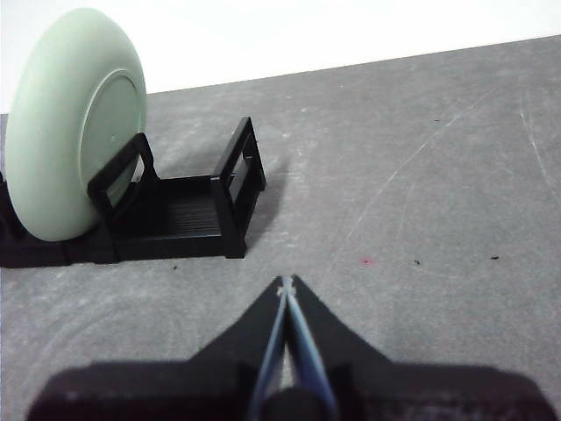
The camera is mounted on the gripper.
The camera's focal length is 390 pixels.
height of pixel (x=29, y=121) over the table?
Its height is 143 mm.
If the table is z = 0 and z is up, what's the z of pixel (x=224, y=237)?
It's 19 mm up.
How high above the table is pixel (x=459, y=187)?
Its height is 0 mm.
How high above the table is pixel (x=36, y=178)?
It's 106 mm up.
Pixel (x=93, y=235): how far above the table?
Its height is 28 mm.
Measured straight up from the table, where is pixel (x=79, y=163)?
Its height is 99 mm.
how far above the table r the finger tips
The tips are 116 mm up.
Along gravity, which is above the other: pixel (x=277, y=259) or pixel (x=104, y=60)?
Pixel (x=104, y=60) is higher.
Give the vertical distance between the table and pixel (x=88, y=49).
Its height is 170 mm.
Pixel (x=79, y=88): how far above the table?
It's 149 mm up.
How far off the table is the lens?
It's 212 mm up.
